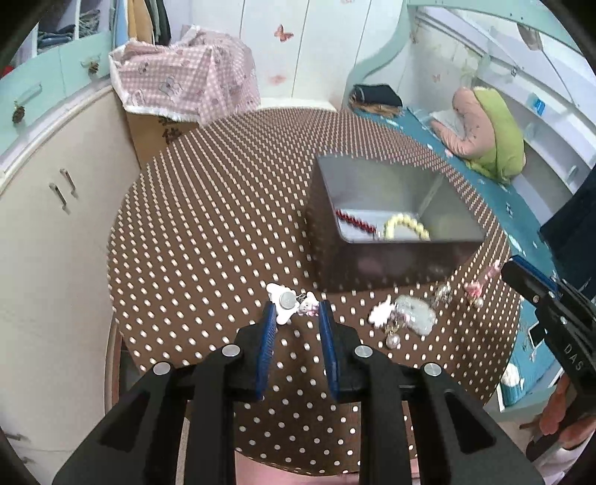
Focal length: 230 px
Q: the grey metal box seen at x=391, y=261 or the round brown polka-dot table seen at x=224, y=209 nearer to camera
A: The grey metal box
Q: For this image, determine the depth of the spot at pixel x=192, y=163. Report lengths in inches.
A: ~10.8 in
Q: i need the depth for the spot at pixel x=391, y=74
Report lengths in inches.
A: ~50.0 in
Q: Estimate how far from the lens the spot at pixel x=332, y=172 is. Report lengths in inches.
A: ~7.9 in
